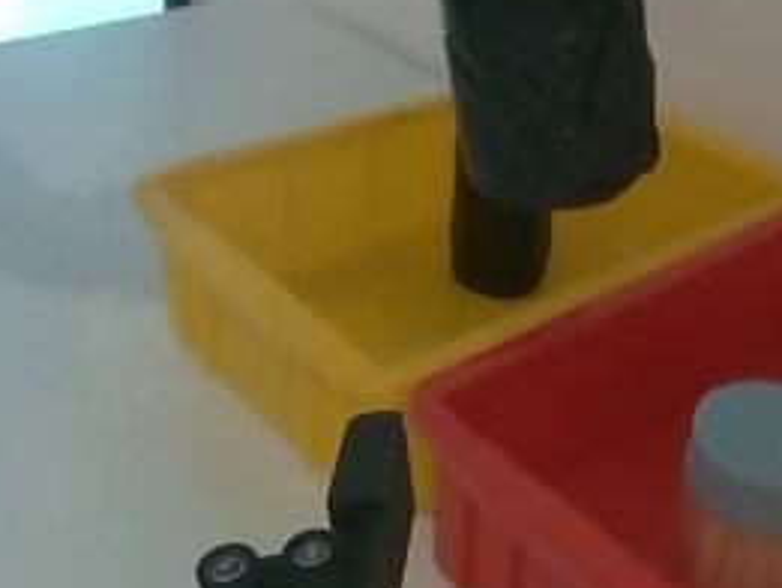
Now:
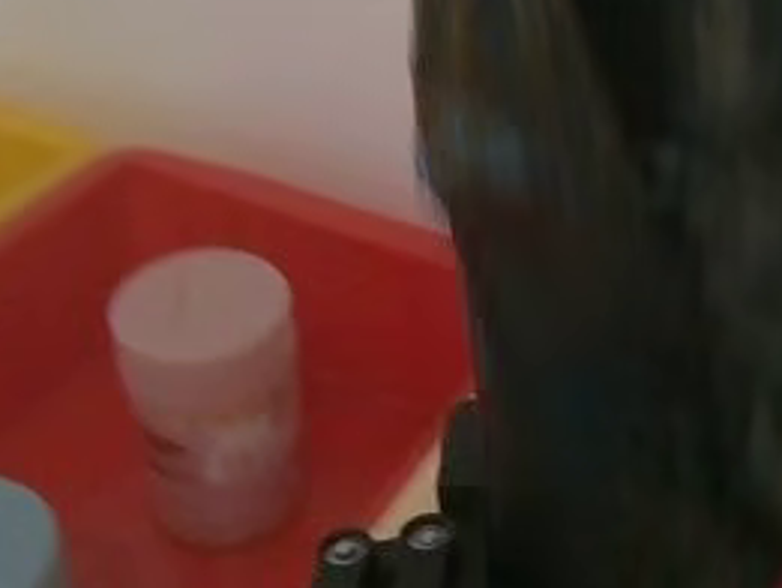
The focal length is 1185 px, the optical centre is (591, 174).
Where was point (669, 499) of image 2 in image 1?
moved
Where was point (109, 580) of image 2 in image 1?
hidden
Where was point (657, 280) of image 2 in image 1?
moved
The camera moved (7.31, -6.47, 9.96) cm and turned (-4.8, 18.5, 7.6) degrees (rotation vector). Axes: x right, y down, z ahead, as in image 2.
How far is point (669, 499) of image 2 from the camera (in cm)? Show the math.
Match in image 1: it moved, so can't triangulate
Estimated depth ~ 11.2 cm
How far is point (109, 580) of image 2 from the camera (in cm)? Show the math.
Match in image 1: hidden, so can't triangulate
Estimated depth ~ 36.1 cm
